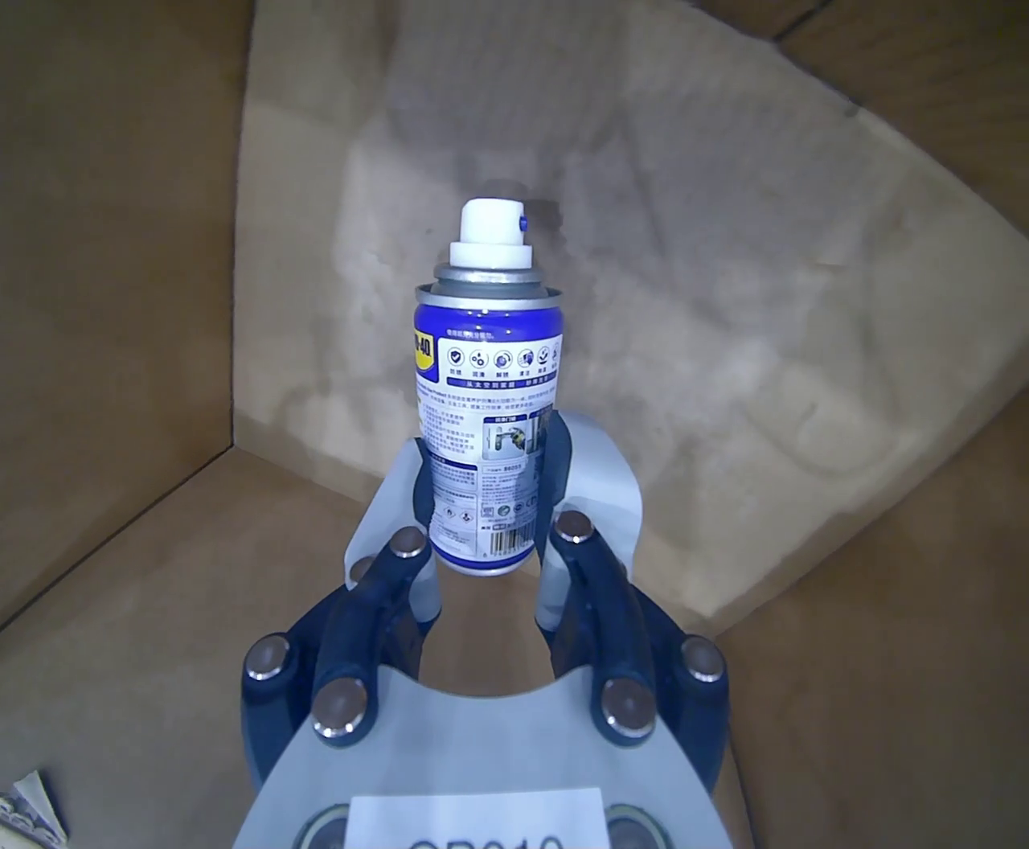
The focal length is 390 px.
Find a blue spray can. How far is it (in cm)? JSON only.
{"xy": [486, 362], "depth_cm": 9.6}
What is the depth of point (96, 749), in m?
0.09
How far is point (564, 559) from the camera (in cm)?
7.7
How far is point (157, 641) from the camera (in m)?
0.12
